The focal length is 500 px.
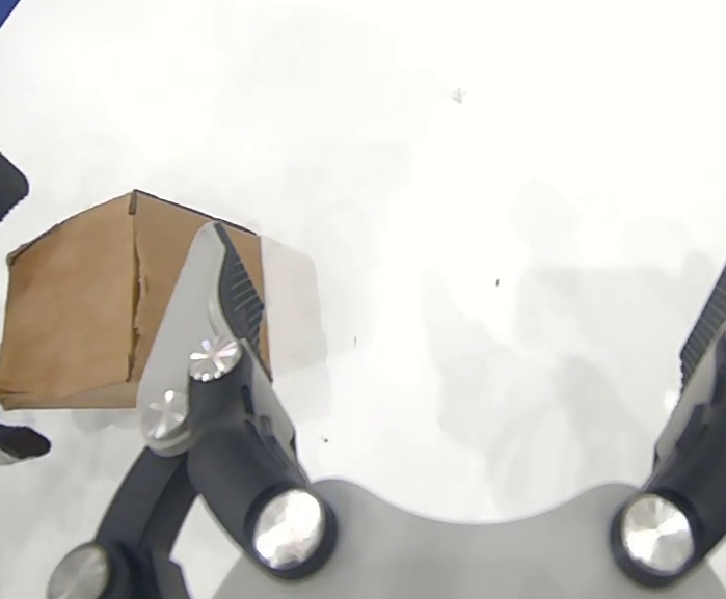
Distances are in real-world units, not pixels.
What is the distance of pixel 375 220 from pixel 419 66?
95 millimetres

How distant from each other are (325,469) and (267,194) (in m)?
0.154

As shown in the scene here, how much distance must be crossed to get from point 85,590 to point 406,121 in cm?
24.1

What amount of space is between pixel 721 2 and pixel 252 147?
277 millimetres

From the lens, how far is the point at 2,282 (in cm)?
41.7

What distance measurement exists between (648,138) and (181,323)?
208 millimetres

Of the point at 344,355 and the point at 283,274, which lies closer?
the point at 344,355

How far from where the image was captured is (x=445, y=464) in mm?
231

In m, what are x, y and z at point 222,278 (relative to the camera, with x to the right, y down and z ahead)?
(-0.026, -0.004, 0.104)

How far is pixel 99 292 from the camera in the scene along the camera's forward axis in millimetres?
233

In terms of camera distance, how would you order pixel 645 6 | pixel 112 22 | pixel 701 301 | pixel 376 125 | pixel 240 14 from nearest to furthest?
pixel 701 301 < pixel 645 6 < pixel 376 125 < pixel 240 14 < pixel 112 22

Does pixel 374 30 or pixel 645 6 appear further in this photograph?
pixel 374 30

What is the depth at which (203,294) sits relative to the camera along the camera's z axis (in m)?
0.102

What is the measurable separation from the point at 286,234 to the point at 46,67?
342 mm

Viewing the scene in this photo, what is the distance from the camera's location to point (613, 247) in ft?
0.675

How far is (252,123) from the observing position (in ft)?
1.066

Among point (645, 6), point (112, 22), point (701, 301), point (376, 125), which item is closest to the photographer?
point (701, 301)

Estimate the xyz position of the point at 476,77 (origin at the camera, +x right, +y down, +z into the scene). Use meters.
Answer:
(0.062, -0.120, 0.251)

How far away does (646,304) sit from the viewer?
0.644ft

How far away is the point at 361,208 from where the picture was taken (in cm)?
27.3

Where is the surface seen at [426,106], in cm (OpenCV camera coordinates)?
(3.6, -10.7, 26.4)

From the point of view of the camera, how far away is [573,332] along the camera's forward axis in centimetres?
21.0

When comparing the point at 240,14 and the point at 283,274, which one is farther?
the point at 240,14
